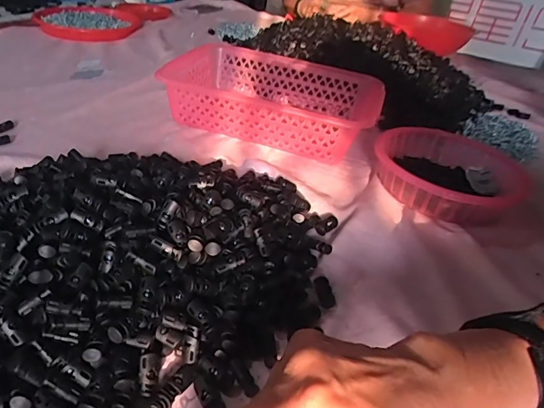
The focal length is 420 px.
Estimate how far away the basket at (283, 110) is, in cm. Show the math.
Opposite edges: (155, 73), (374, 124)
True size ≈ 35.1 cm
Apparent size = √((374 − 155)² + (124 − 73)²) = 225 px
Depth = focal length × true size / apparent size = 420 × 35.1 / 225 = 65.5 cm
